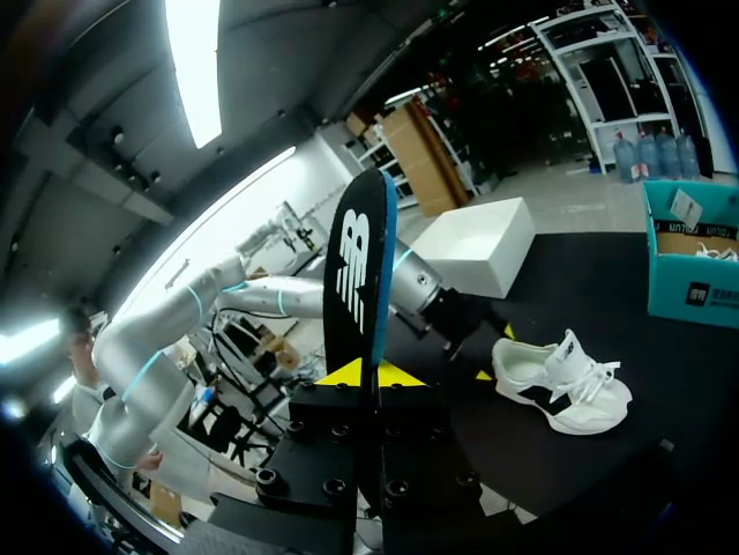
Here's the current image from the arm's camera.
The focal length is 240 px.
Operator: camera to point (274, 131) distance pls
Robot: 13.7 feet.
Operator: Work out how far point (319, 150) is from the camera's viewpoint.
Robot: 15.3 feet.
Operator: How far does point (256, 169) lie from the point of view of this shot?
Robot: 13.7 feet.
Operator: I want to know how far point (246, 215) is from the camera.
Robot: 13.8 feet.
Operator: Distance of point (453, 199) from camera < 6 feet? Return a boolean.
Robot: False
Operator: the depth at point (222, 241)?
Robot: 13.3 feet.
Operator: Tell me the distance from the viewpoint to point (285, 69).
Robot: 8.6 feet.
